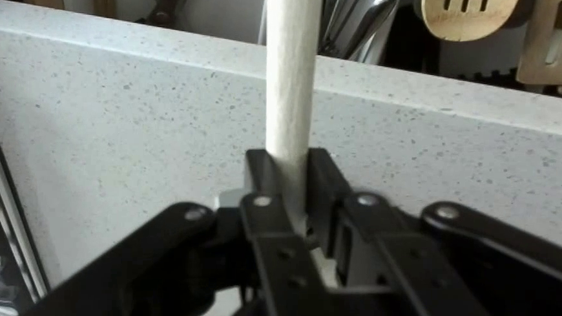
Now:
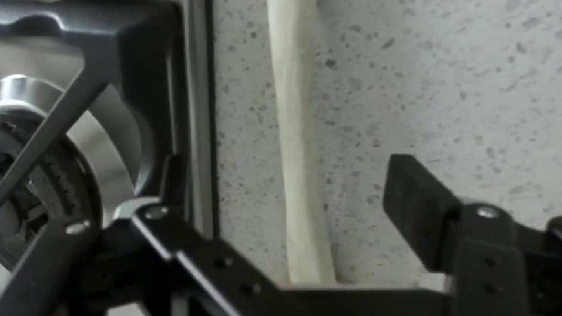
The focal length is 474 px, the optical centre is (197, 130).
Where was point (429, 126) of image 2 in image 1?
[85, 133]
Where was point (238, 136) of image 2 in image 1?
[5, 130]
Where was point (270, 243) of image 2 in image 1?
[35, 175]
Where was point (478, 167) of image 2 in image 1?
[107, 149]
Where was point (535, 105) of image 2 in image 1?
[118, 129]
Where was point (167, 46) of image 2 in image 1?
out of view
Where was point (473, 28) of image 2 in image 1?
[88, 101]
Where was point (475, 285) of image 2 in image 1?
on the gripper
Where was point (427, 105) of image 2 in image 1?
[81, 125]
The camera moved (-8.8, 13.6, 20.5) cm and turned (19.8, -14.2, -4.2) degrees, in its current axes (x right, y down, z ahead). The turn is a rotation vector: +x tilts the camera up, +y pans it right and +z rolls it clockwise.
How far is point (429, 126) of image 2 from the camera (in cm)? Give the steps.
Match in image 1: (85, 133)
Lens distortion: small
With the camera's turn undone = (85, 133) rotated by (-19.8, 14.2, 4.2) degrees = (196, 298)
Disparity in x = 196 - 429 = -233 px
Pixels from centre = 196 - 197 = -1 px
Depth = (focal length × move right - pixels from centre × move ahead) / disparity = (474 × (-8.8) - (-1) × 20.5) / (-233) = (-4171.2 - (-20.5)) / (-233) = -4150.7 / (-233) = 17.8 cm
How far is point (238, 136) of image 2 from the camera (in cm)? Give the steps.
Match in image 1: (5, 130)
Lens distortion: small
With the camera's turn undone = (5, 130) rotated by (-19.8, 14.2, 4.2) degrees = (120, 285)
Disparity in y = 285 - 136 = 149 px
Pixels from centre = 285 - 130 = 155 px
Depth = (focal length × move down - pixels from centre × move ahead) / disparity = (474 × 13.6 - 155 × 20.5) / 149 = (6446.4 - 3177.5) / 149 = 3268.9 / 149 = 21.9 cm
